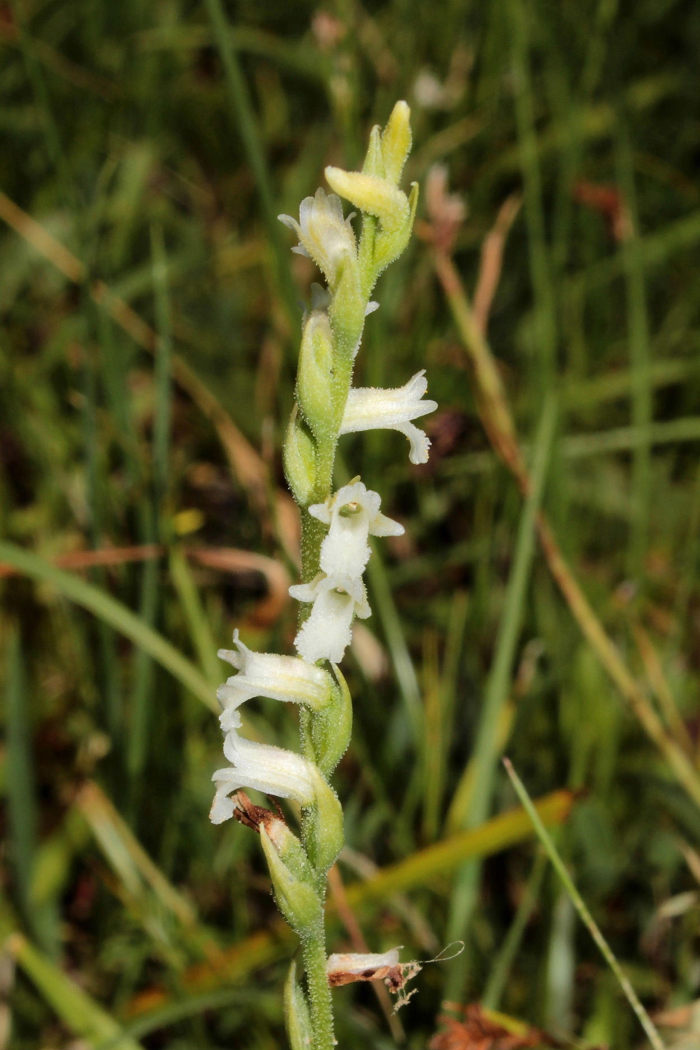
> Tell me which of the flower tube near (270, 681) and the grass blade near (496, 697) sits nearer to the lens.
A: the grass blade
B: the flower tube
B
